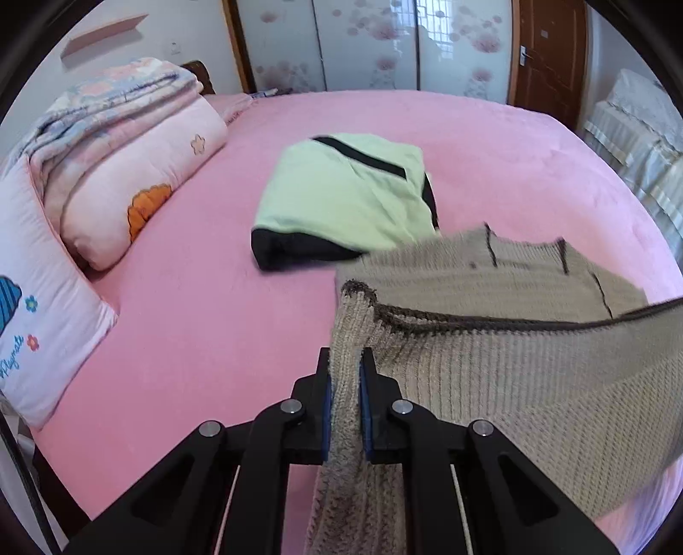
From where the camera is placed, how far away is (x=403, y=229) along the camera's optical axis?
342 mm

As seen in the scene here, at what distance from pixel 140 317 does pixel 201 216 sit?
0.244 m

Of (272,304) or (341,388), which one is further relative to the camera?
(272,304)

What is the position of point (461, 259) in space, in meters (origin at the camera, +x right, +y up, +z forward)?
(0.152, 0.038, 0.305)

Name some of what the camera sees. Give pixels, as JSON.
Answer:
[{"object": "beige sweater", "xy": [512, 363]}]

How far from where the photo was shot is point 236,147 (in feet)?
2.336

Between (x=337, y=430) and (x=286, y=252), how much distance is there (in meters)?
0.280

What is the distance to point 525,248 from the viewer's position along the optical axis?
12.45 inches

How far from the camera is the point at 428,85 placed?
138.1 centimetres

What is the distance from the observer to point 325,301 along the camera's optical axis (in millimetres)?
317

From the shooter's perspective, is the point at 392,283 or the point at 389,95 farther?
the point at 389,95

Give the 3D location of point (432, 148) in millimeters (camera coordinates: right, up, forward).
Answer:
(226, 345, 548)

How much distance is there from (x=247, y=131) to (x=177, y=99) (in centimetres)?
34.4

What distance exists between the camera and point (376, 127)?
671 mm

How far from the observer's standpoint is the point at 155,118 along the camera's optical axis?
0.445m

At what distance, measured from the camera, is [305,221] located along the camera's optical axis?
0.348 m

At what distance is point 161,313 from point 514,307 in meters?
0.478

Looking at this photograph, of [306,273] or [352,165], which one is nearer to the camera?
[306,273]
